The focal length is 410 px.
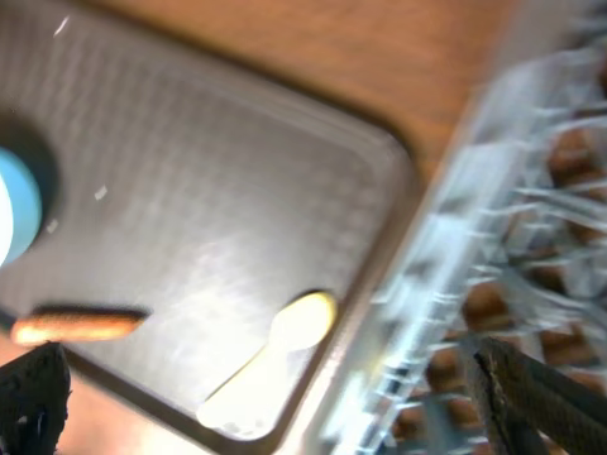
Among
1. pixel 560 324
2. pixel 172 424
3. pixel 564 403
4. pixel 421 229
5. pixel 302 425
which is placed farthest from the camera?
pixel 172 424

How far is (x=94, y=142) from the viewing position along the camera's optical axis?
1.050ft

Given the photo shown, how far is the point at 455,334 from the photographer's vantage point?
0.30 m

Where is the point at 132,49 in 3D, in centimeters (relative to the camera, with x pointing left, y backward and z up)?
(13.1, -30.0, 13.6)

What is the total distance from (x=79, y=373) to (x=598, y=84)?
17.82 inches

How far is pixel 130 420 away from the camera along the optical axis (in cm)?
36.5

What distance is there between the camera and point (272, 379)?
13.15 inches

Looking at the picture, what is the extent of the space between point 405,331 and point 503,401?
129 mm

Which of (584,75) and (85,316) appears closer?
(584,75)

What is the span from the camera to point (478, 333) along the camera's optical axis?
29.8cm

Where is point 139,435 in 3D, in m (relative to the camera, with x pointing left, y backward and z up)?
(0.152, -0.366, -0.194)

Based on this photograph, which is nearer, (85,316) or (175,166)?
(175,166)

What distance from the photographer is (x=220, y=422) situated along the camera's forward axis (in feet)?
1.15

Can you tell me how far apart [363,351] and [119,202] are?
22.4 cm

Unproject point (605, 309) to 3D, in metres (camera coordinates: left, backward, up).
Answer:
(-0.188, -0.276, -0.051)

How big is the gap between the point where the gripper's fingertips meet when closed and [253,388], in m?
0.27

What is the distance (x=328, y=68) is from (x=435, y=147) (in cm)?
9.1

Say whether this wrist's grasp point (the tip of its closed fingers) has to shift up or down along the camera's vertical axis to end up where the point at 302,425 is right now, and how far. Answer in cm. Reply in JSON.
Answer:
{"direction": "down", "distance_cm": 12.4}

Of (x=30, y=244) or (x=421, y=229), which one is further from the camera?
(x=30, y=244)

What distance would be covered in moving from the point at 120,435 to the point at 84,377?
66 millimetres

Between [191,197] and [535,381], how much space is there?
278mm

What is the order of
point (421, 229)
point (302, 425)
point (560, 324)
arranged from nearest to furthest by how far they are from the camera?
point (421, 229) < point (560, 324) < point (302, 425)

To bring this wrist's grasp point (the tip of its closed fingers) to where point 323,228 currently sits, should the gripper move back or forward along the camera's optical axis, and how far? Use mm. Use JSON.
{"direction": "forward", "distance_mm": 211}

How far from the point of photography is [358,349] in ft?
0.99

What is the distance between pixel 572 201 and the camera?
268 millimetres

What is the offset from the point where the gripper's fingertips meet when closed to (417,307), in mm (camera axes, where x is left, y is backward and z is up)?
(-65, -112, -5)

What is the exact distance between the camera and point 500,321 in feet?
0.97
